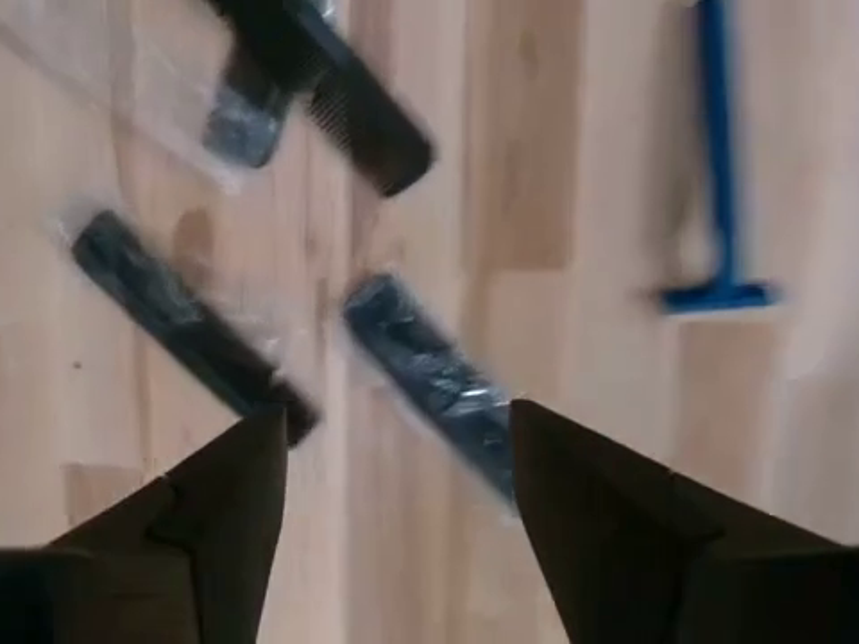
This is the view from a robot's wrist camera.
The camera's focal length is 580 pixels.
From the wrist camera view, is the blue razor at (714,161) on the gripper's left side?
no
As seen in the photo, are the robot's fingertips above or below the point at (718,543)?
above
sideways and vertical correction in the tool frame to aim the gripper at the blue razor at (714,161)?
right 12.1 centimetres, up 3.7 centimetres
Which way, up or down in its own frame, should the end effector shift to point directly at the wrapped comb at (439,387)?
down
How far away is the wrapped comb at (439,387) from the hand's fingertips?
13.1 centimetres
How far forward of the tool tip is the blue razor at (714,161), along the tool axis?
11.9 centimetres
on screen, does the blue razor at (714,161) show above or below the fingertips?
above
